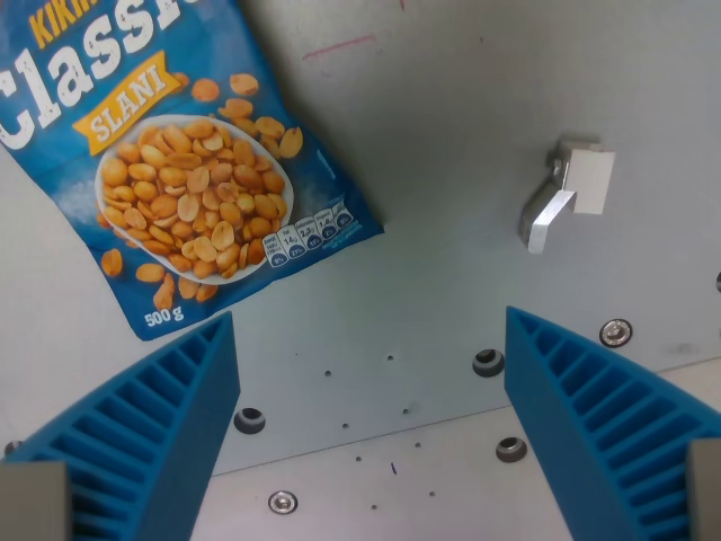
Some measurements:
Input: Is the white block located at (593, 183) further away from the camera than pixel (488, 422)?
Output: No.
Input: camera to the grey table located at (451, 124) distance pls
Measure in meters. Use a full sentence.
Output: The camera sees the grey table located at (451, 124) at a depth of 0.400 meters.
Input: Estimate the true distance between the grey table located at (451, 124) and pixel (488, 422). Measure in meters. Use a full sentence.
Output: The distance of the grey table located at (451, 124) from pixel (488, 422) is about 0.221 meters.
